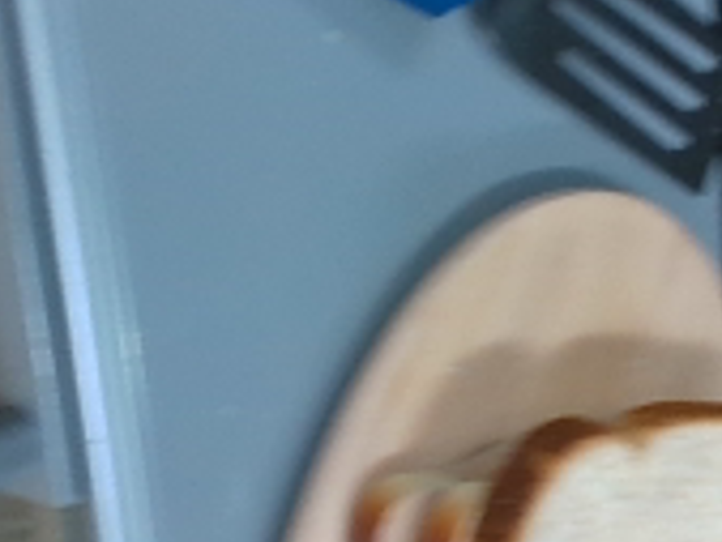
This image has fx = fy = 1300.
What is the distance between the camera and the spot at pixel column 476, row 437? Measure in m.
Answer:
about 0.298m
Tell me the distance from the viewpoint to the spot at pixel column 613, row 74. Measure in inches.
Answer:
about 13.0in
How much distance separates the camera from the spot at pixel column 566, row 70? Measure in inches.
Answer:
about 12.6in
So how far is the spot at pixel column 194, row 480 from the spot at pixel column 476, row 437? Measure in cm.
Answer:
about 6.4cm
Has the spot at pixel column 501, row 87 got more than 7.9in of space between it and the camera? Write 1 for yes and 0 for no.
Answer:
1
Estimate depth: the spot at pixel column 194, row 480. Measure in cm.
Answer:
about 28.3cm
